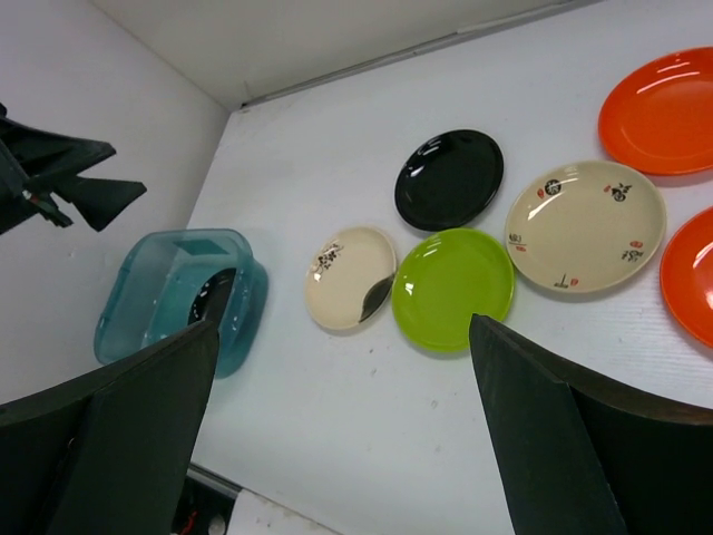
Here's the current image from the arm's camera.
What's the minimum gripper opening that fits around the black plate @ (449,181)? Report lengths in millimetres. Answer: Roughly 147 millimetres.
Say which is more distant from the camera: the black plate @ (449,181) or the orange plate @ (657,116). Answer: Farther: the black plate
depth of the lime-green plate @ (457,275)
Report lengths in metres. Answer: 0.518 metres.
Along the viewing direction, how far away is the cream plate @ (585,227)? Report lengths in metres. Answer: It's roughly 0.460 metres from the lens.
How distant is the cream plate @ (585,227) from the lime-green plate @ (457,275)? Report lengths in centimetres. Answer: About 14.5 centimetres apart.
